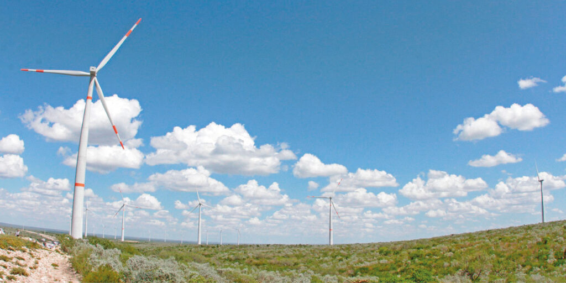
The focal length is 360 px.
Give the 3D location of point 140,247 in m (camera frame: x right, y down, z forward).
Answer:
(-30.46, 22.65, 77.50)

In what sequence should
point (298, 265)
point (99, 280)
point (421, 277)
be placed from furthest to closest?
1. point (298, 265)
2. point (421, 277)
3. point (99, 280)

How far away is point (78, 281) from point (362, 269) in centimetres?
2724

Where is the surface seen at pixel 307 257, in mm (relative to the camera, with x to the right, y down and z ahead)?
(3818, 17977, 56219)

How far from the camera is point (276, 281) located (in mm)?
28344

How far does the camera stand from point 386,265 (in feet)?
127

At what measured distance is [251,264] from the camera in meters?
47.4

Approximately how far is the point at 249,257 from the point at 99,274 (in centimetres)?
3779

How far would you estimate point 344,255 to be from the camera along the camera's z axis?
54.8 metres

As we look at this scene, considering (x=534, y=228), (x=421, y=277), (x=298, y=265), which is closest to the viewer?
(x=421, y=277)

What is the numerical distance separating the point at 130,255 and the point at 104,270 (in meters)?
14.7

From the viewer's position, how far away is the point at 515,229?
60.9 m

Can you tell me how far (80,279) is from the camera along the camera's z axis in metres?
20.6

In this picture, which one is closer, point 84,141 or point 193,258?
point 84,141

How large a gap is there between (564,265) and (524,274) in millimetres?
3978

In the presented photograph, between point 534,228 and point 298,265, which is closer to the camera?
point 298,265

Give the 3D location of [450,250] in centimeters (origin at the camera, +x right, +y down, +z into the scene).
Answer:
(1920, 1247, 4159)

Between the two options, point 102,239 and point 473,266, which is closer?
point 473,266

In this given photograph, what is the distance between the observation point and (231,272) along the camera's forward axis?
3194cm

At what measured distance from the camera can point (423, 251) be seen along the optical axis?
145 ft

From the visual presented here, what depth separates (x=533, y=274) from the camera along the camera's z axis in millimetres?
27000

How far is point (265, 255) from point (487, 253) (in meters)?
33.3

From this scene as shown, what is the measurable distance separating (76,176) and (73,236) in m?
5.26
